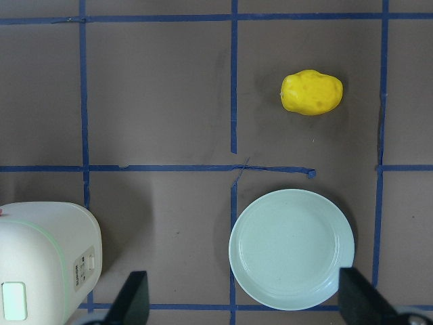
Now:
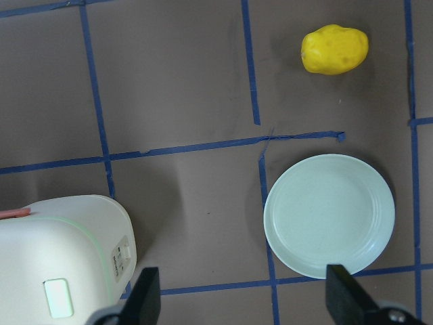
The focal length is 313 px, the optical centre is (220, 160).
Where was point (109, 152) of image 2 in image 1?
[89, 163]
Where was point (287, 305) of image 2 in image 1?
out of view
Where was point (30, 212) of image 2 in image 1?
[2, 214]
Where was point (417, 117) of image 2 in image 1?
[384, 163]
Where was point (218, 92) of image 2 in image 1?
[200, 118]
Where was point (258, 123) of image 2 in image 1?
[235, 152]
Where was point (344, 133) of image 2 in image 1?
[314, 171]
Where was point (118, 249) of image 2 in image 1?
[82, 259]
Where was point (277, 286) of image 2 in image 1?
[236, 311]
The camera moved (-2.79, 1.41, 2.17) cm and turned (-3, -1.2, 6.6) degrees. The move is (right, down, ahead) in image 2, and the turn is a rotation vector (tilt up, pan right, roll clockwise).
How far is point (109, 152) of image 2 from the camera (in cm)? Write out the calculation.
Match in image 1: (89, 163)
Lens distortion: small
Without the rotation = (89, 163) rotated by (3, 1.2, -6.6) degrees = (97, 161)
Disparity in x = 97 − 109 = -12 px
Pixels from centre = 97 − 220 = -123 px
Depth = (focal length × move right − pixels from centre × move ahead) ÷ disparity = (313 × (-2.79) − (-123) × 2.17) ÷ (-12) = (-873.27 − (-266.91)) ÷ (-12) = -606.36 ÷ (-12) = 50.5 cm
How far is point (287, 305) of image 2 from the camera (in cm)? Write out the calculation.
Match in image 1: out of view, so can't triangulate
Estimated depth ≈ 53.0 cm
